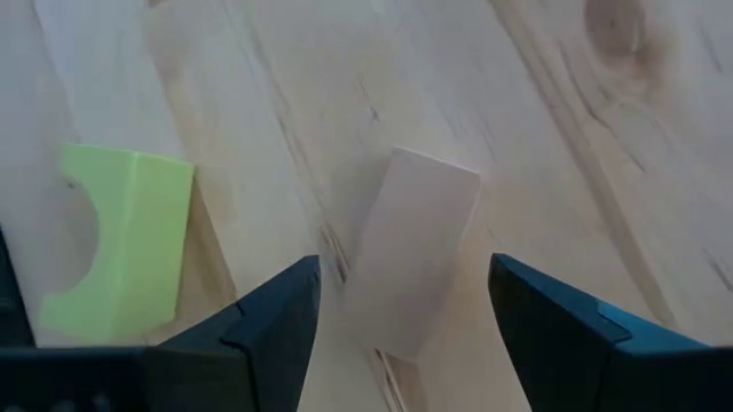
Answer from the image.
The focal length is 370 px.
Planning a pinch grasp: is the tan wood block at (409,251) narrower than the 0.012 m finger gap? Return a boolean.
False
